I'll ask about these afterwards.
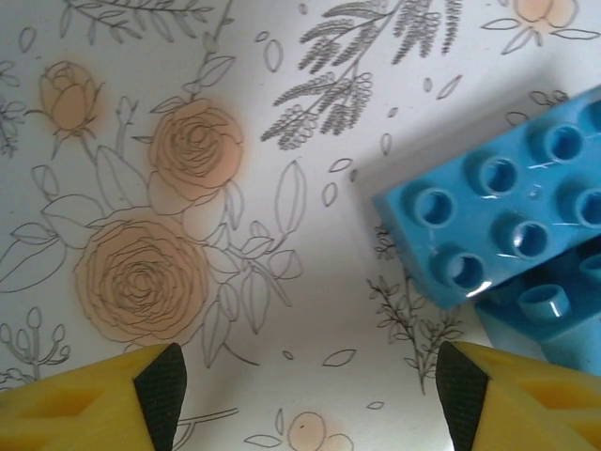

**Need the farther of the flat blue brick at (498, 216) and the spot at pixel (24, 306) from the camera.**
the spot at pixel (24, 306)

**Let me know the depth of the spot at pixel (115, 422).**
approximately 62mm

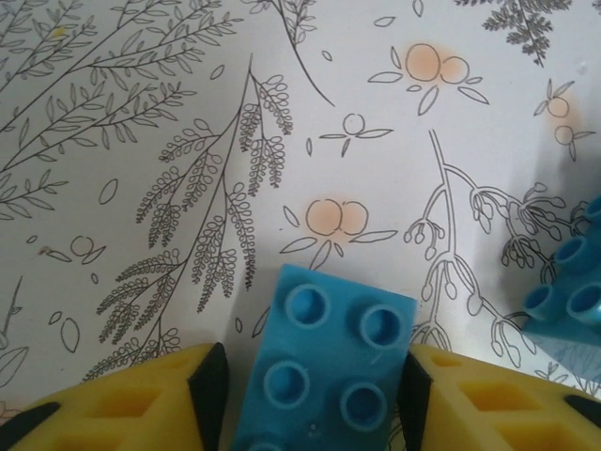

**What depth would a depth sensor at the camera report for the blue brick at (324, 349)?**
approximately 77mm

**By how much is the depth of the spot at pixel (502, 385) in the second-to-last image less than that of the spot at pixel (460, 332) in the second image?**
32mm

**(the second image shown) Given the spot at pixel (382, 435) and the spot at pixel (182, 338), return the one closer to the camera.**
the spot at pixel (382, 435)

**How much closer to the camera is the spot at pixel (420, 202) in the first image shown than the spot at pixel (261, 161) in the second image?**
23mm

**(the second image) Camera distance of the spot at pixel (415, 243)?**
approximately 102mm

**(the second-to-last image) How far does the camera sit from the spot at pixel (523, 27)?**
approximately 102mm

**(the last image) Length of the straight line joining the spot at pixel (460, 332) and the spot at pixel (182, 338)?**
approximately 74mm

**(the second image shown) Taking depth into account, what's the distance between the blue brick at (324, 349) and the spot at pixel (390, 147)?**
approximately 61mm

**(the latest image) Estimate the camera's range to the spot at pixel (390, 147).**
approximately 107mm

